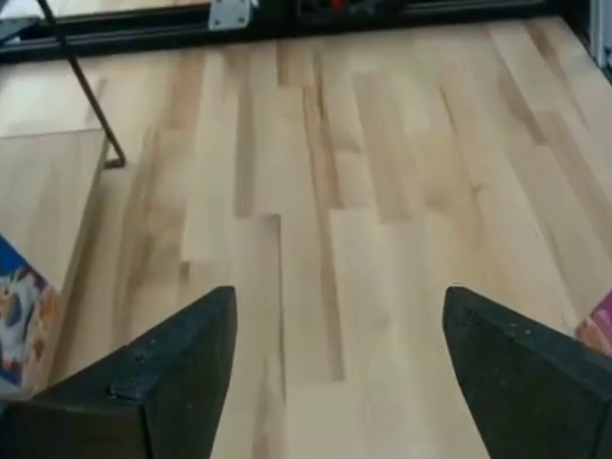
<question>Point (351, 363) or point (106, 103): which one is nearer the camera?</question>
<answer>Between point (351, 363) and point (106, 103), the one that comes first in depth is point (351, 363).</answer>
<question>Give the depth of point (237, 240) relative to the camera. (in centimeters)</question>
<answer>Point (237, 240) has a depth from the camera of 40.7 centimeters.</answer>
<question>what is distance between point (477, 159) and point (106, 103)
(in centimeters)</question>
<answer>In the real scene, point (477, 159) and point (106, 103) are separated by 41.1 centimeters, point to point.</answer>
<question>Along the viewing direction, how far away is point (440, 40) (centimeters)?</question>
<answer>Relative to the camera, point (440, 40) sits at a depth of 56.3 centimeters.</answer>
